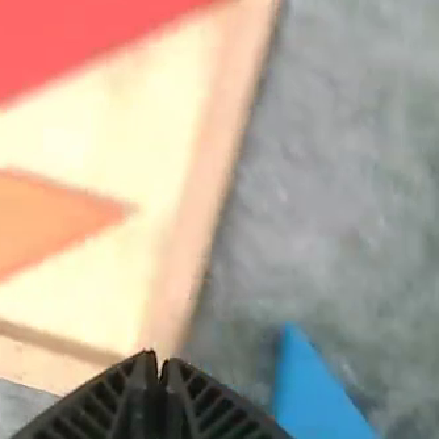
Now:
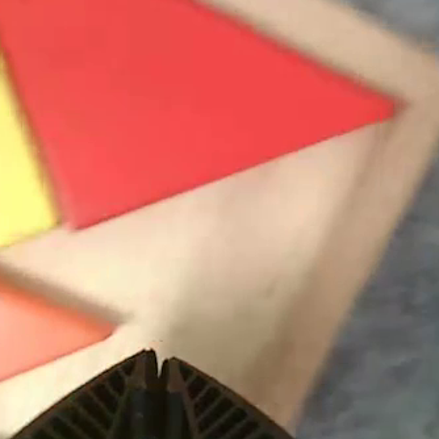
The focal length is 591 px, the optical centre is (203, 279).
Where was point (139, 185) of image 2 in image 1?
[39, 63]
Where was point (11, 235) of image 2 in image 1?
out of view
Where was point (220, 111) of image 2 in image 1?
out of view
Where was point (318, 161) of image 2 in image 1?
[189, 41]
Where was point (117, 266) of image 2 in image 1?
[32, 145]
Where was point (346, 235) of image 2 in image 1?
[216, 88]
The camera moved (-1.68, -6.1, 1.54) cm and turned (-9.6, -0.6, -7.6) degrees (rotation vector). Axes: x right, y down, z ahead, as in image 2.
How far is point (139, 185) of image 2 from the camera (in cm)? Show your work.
In image 1: (39, 63)
Lens distortion: small
Corrected for the turn = (39, 63) rotated by (9.6, 0.6, 7.6) degrees = (71, -79)
Parallax in y = -79 - 185 = -264 px
Pixels from centre = -79 - 279 = -358 px
Depth = (focal length * move down - pixels from centre * move ahead) / parallax = (591 * (-6.1) - (-358) * 1.54) / (-264) = (-3605.1 - (-551.32)) / (-264) = -3053.78 / (-264) = 11.6 cm
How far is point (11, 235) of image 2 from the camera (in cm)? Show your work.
In image 1: out of view, so can't triangulate
Depth by eye ≈ 11.8 cm
